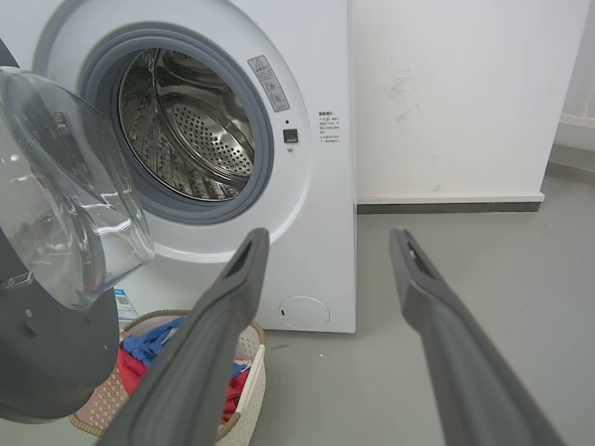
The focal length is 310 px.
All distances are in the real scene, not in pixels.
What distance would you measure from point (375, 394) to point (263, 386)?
221mm

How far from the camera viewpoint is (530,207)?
41.22 inches

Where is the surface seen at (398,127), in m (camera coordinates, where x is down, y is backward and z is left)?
(-0.318, -0.989, -0.331)

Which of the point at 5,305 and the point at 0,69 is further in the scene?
the point at 0,69

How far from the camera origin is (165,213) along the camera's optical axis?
618mm

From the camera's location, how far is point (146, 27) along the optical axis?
0.446 meters

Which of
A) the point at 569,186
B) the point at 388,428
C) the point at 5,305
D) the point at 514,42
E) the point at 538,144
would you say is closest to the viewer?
the point at 5,305

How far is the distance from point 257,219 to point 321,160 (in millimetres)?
179

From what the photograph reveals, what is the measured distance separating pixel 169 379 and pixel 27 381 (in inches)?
10.29

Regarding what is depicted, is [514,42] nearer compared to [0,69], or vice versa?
[0,69]

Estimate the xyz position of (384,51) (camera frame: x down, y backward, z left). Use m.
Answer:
(-0.513, -0.886, -0.257)

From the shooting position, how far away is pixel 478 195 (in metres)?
1.053

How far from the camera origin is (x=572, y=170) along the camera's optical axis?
120.3 centimetres

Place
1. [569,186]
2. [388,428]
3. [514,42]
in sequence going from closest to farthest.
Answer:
[388,428] → [514,42] → [569,186]

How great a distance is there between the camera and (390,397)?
1.916 ft

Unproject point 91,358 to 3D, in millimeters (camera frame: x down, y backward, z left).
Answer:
(124, -291, 188)

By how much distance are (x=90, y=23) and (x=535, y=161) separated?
4.005ft

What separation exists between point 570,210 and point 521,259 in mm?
409

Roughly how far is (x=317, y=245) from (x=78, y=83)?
18.80 inches

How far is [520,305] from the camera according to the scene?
2.353ft

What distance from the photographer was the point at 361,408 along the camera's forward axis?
57.4cm

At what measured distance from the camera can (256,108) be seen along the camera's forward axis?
47.4 cm

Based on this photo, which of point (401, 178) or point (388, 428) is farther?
point (401, 178)
